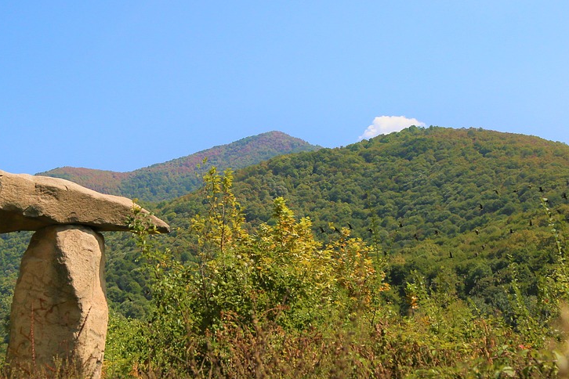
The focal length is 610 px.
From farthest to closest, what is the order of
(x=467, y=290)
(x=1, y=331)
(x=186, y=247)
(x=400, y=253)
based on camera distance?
1. (x=400, y=253)
2. (x=467, y=290)
3. (x=1, y=331)
4. (x=186, y=247)

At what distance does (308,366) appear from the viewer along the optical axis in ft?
16.3

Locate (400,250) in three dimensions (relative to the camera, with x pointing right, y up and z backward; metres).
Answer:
(6.26, -3.29, -32.99)

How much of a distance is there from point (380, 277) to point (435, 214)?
31298 mm

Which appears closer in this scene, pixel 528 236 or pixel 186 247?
pixel 186 247

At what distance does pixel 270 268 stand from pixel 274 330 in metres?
1.58

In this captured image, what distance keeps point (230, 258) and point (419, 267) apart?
704 inches

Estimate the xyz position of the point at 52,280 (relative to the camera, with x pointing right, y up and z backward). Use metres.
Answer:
(-2.94, -1.16, -7.69)

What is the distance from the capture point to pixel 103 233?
29.0 feet

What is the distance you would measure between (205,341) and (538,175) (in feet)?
143

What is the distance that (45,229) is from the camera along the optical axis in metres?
7.97

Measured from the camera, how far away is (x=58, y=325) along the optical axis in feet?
24.9

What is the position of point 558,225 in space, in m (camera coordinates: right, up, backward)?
(4.43, -0.58, -9.86)

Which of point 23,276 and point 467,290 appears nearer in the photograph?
point 23,276

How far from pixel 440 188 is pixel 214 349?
43066 millimetres

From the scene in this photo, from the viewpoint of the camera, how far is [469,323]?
25.8 feet

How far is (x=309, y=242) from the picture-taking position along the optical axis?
13.2 meters

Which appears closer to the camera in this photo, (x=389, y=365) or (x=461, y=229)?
(x=389, y=365)

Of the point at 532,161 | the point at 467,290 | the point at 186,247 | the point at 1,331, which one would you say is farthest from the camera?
the point at 532,161

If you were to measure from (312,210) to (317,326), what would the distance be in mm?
36378

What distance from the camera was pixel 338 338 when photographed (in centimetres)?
533

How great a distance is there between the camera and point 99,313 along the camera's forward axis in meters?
7.86

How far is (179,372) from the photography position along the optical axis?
6599 mm
